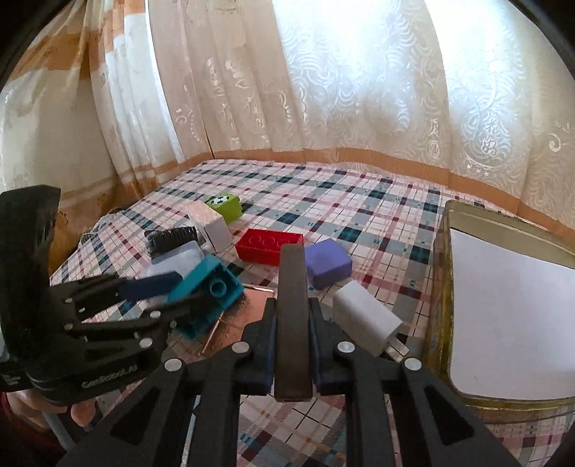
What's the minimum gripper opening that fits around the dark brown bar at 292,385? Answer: 15 mm.
